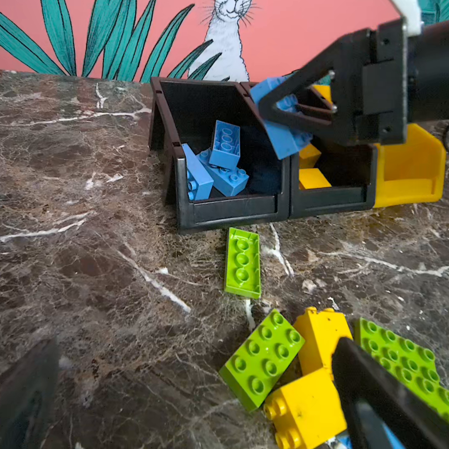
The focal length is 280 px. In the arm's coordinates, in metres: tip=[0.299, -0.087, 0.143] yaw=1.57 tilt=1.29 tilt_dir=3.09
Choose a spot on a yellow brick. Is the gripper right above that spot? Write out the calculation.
Yellow brick: pixel (304, 406)
Spot straight below the gripper: (153, 432)
Error right in the picture ≈ 0.093 m
Error up in the picture ≈ 0.009 m
Picture right, in the arm's axes = (cos(yaw), sin(yaw)) = (cos(1.57), sin(1.57)) = (0.001, 1.000)
Picture up, in the arm's axes = (-sin(yaw), cos(yaw)) = (-1.000, 0.001)
Move = error right × picture right + error up × picture up = 0.093 × (0.001, 1.000) + 0.009 × (-1.000, 0.001) = (-0.009, 0.093) m
Goal = tip + move = (0.299, -0.087) + (-0.009, 0.093) = (0.290, 0.006) m
Length of the move = √((-0.009)² + 0.093²) = 0.093 m
Lined up (within 0.02 m)? 0.093 ≥ 0.02, so no
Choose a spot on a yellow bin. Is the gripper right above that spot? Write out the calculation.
Yellow bin: pixel (409, 182)
Spot straight below the gripper: (153, 432)
Error right in the picture ≈ 0.299 m
Error up in the picture ≈ 0.232 m
Picture right, in the arm's axes = (cos(yaw), sin(yaw)) = (cos(1.57), sin(1.57)) = (0.001, 1.000)
Picture up, in the arm's axes = (-sin(yaw), cos(yaw)) = (-1.000, 0.001)
Move = error right × picture right + error up × picture up = 0.299 × (0.001, 1.000) + 0.232 × (-1.000, 0.001) = (-0.232, 0.299) m
Goal = tip + move = (0.299, -0.087) + (-0.232, 0.299) = (0.067, 0.212) m
Length of the move = √((-0.232)² + 0.299²) = 0.378 m
Lined up (within 0.02 m)? 0.378 ≥ 0.02, so no
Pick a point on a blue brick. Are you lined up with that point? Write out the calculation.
Blue brick: pixel (224, 157)
Spot straight below the gripper: (153, 432)
Error right in the picture ≈ 0.055 m
Error up in the picture ≈ 0.225 m
Picture right, in the arm's axes = (cos(yaw), sin(yaw)) = (cos(1.57), sin(1.57)) = (0.001, 1.000)
Picture up, in the arm's axes = (-sin(yaw), cos(yaw)) = (-1.000, 0.001)
Move = error right × picture right + error up × picture up = 0.055 × (0.001, 1.000) + 0.225 × (-1.000, 0.001) = (-0.225, 0.055) m
Goal = tip + move = (0.299, -0.087) + (-0.225, 0.055) = (0.074, -0.032) m
Length of the move = √((-0.225)² + 0.055²) = 0.232 m
Lined up (within 0.02 m)? 0.232 ≥ 0.02, so no
